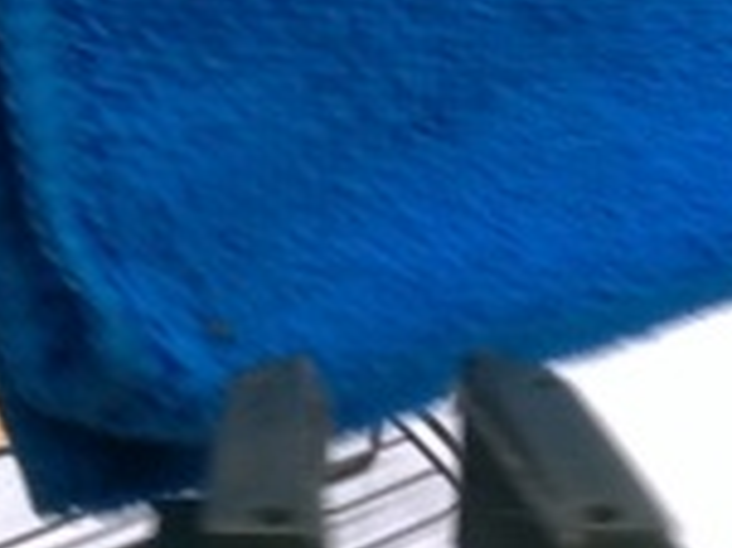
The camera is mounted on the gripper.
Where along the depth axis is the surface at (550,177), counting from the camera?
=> 14.1 centimeters.
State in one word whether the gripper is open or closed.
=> Open
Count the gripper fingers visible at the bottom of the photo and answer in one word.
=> Two
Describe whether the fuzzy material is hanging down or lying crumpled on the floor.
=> The fuzzy material is hanging down.
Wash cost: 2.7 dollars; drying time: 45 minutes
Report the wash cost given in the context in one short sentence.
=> The wash cost is 2.7 dollars.
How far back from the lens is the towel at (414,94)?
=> 13.1 centimeters.
